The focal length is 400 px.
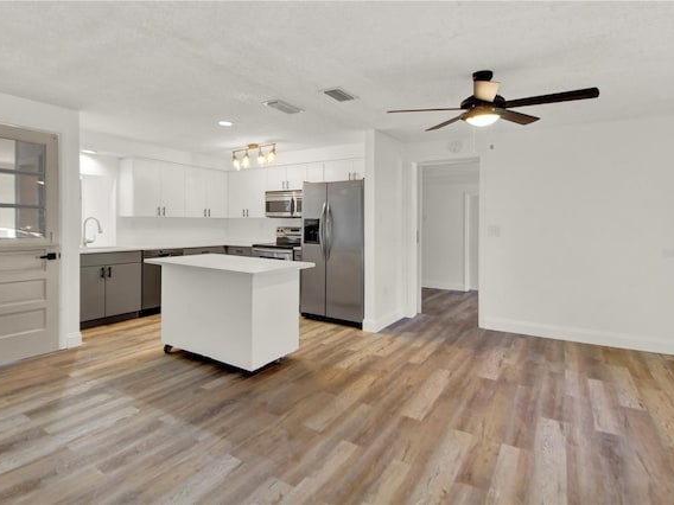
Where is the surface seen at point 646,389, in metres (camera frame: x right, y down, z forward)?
(2.40, 1.07, 3.20)

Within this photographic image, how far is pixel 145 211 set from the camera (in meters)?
5.63

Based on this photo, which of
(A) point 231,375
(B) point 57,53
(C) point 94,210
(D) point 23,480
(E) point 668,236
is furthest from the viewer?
(C) point 94,210

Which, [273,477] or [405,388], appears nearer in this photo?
[273,477]

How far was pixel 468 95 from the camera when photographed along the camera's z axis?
337 centimetres

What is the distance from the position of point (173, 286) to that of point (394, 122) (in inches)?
110

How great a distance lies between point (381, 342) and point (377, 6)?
321 cm

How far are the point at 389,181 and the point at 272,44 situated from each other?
287 centimetres

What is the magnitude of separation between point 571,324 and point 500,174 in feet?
6.10

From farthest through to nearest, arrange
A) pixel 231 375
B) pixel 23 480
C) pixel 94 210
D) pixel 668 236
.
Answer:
pixel 94 210 → pixel 668 236 → pixel 231 375 → pixel 23 480

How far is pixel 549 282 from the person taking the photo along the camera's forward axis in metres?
4.61

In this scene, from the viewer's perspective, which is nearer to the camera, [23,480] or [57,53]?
[23,480]

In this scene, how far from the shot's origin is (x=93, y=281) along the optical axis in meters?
4.65

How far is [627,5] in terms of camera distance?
2.05 metres

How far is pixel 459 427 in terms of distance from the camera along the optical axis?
2542 millimetres

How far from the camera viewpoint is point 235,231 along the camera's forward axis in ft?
23.5

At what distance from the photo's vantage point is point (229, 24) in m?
2.22

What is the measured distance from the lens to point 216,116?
410cm

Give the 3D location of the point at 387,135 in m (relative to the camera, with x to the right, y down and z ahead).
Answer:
(0.61, -1.43, 4.92)

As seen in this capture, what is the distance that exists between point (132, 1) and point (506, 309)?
4.62 metres

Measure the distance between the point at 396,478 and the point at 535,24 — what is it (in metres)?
2.51

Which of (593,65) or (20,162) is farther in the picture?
(20,162)

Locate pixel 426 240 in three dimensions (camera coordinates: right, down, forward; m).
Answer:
(1.80, -0.25, 8.14)
